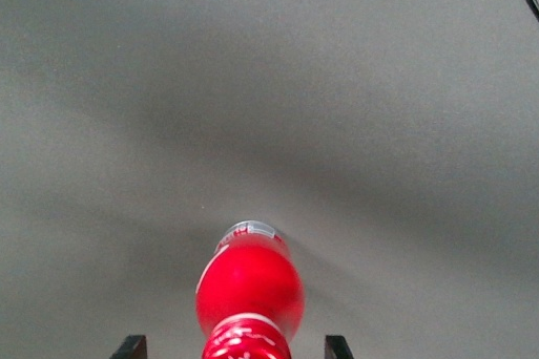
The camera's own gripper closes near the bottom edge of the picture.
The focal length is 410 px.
<question>If we only count the gripper's forward direction, how far is the bottle from the fingertips?</question>
<answer>~6 millimetres</answer>
<question>distance left right from fingers to the bottle?</question>
<answer>7 millimetres right</answer>
<question>Vertically, in the gripper's view, how far is the bottle from the jaws' center line?</question>
<answer>18 millimetres up</answer>
